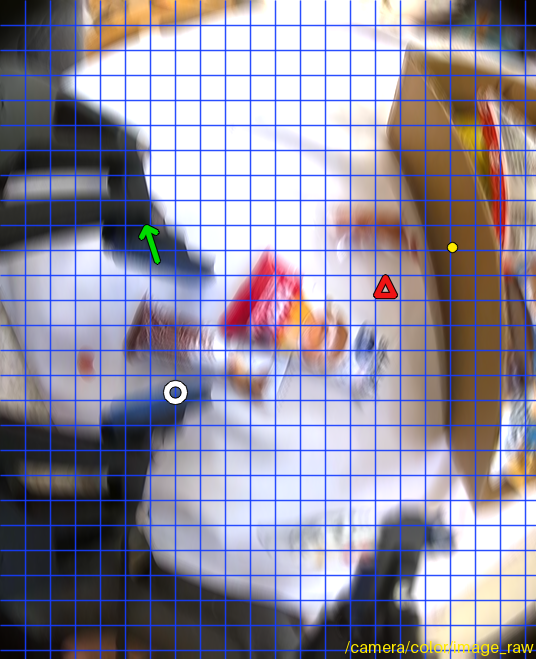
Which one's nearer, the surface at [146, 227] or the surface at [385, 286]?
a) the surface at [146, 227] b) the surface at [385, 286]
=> a)
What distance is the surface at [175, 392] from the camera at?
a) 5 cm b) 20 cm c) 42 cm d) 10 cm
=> d)
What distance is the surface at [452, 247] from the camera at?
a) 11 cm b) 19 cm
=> a)
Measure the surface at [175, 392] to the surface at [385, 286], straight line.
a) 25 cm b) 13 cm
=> b)
